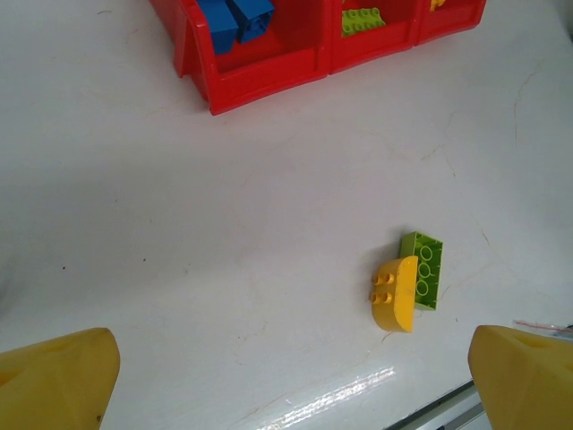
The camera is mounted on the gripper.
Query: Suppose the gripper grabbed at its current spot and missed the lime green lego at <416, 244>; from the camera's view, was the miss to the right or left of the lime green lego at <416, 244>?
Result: left
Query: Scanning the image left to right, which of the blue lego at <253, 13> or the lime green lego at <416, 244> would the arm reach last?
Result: the lime green lego
